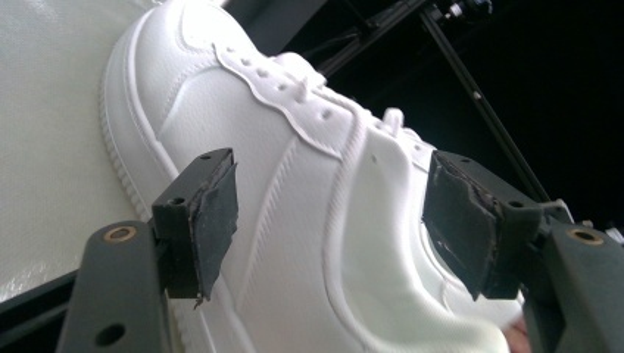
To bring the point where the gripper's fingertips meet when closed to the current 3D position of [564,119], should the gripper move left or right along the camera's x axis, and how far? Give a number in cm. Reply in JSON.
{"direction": "right", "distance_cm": 87.2}

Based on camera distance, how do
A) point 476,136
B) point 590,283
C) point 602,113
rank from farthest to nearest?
point 476,136
point 602,113
point 590,283

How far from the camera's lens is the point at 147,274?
6.0cm

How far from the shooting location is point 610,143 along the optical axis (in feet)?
3.453

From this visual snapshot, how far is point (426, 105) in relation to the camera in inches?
53.64

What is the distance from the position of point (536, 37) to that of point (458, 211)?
138.5 centimetres

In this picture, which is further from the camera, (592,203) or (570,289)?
(592,203)

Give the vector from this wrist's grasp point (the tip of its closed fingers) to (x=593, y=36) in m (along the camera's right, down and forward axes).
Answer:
(0.908, -0.462, 0.924)

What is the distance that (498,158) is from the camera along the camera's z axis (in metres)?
1.240

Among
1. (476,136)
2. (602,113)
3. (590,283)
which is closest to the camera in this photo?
(590,283)

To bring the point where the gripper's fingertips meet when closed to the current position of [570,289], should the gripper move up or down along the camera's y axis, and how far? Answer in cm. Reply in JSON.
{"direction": "down", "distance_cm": 1.8}

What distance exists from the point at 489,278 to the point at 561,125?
1.345 m

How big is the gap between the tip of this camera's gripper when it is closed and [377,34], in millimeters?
1471

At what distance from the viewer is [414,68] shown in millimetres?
1379

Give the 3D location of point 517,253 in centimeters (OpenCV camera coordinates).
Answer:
(4.7, 1.8, 7.3)

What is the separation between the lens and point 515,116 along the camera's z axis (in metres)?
1.187

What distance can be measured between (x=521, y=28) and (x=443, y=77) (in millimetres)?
301

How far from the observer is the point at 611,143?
104.9 cm

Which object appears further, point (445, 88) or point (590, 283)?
point (445, 88)

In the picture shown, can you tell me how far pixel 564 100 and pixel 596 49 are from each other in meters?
0.173

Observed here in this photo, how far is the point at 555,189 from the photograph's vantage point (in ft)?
3.728

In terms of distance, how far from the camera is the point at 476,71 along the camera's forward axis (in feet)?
4.121

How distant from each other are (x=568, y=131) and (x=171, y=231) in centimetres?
139.8

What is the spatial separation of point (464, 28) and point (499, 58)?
7.99 inches

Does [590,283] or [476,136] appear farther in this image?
[476,136]

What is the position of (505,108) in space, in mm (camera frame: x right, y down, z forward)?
(735, -261, 1206)

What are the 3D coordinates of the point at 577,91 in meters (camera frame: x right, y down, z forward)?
(0.902, -0.289, 1.077)
